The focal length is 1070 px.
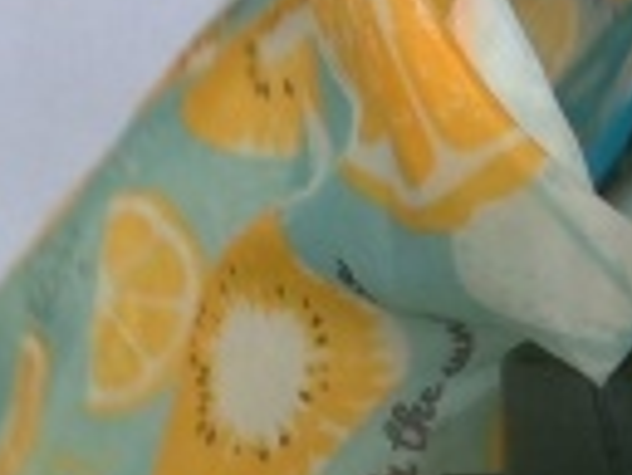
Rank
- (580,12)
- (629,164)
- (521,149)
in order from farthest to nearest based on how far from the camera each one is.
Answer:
(580,12) → (629,164) → (521,149)

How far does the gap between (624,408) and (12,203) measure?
0.337 metres

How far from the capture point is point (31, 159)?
1.341ft

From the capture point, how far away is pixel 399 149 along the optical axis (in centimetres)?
10.9

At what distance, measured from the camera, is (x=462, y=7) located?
11.1cm

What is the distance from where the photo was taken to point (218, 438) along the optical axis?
0.145 metres

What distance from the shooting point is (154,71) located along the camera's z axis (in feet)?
1.403

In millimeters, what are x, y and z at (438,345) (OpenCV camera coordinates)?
(14, 13, 122)

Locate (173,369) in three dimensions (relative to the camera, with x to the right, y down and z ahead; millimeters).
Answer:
(-20, 19, 154)

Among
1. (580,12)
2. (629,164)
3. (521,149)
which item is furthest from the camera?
(580,12)

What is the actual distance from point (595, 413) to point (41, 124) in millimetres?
351

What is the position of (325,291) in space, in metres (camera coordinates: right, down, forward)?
(0.002, 0.007, 0.135)

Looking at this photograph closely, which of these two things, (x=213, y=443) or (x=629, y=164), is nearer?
(x=629, y=164)

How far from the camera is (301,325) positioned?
0.138 meters

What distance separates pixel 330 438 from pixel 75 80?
31.7cm

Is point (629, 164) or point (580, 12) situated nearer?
point (629, 164)

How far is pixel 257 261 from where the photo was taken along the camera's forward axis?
0.476 feet

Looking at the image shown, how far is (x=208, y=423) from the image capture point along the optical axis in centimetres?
14.7

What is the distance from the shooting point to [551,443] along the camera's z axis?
8.6 centimetres

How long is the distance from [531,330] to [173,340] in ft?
0.211

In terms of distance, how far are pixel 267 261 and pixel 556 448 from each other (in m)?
0.065

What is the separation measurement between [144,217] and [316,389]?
0.150 feet

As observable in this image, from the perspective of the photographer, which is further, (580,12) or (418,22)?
(580,12)
